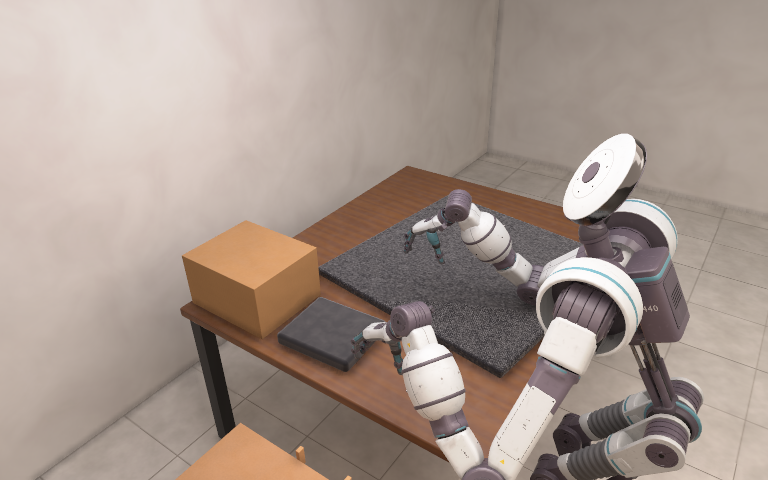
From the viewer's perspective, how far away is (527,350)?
76.20 inches

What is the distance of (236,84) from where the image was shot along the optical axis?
269.0 cm

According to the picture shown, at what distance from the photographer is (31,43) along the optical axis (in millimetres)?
1925

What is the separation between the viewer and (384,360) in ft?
6.35

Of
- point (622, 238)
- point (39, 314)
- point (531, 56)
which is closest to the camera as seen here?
point (622, 238)

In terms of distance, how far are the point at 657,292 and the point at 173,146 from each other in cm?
200.6

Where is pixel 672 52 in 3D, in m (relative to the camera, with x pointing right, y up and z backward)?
(2.062, 1.340, -4.099)

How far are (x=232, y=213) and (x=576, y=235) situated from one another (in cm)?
167.5

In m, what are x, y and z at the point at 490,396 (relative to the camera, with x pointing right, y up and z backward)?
(0.333, -0.489, -1.791)

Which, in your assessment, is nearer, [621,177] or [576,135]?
[621,177]

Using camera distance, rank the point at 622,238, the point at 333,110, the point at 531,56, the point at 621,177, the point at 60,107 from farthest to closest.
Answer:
the point at 531,56 > the point at 333,110 > the point at 60,107 > the point at 622,238 > the point at 621,177

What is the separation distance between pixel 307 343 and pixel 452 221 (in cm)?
64.0

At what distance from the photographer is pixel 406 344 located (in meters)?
1.47

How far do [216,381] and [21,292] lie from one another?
80.2 cm

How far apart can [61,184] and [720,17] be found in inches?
160.01

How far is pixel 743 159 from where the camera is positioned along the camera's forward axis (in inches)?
162.78

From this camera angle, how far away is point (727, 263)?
12.161ft

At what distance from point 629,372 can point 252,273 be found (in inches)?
78.44

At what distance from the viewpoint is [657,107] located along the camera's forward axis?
431.7cm

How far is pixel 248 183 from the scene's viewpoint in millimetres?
2939

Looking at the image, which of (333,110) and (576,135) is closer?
(333,110)

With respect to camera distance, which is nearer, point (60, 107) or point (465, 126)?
point (60, 107)

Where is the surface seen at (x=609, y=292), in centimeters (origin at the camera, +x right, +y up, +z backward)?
(50.2, -11.7, -127.8)
